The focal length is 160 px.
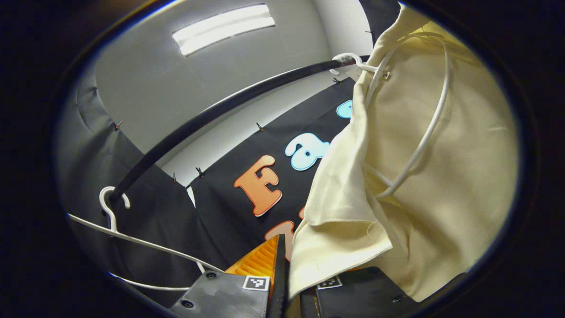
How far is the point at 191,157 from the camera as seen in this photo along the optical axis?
4.795 ft

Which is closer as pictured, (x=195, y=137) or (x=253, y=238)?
(x=253, y=238)

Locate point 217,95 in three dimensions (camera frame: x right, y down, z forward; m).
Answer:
(-0.739, -0.827, 1.510)

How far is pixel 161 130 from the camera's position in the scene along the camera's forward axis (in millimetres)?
1329

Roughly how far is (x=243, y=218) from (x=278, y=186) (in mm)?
262

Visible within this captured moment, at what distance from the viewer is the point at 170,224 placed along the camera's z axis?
1.622 ft

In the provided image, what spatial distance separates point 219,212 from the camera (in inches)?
30.01

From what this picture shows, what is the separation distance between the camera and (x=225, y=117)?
1.704 metres

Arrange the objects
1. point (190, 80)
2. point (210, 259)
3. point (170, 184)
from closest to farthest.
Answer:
point (210, 259)
point (170, 184)
point (190, 80)

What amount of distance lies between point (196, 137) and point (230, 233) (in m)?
1.441

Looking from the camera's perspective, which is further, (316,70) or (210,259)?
(210,259)

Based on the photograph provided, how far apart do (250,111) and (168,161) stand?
1.267 metres

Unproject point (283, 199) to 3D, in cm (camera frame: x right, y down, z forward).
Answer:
(0.6, 21.6, 70.5)

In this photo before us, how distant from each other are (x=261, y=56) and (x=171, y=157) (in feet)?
5.765

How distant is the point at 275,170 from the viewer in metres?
0.824

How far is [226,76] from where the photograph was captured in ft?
4.633

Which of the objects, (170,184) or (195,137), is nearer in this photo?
(170,184)

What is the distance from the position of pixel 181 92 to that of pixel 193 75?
236 millimetres

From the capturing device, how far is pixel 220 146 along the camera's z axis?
1427 millimetres

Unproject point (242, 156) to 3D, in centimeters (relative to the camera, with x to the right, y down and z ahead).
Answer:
(-25.6, -1.6, 96.2)

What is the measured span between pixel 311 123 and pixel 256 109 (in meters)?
0.986

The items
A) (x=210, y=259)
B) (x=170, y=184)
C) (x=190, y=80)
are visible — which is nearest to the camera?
(x=210, y=259)

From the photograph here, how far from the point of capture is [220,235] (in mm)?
670
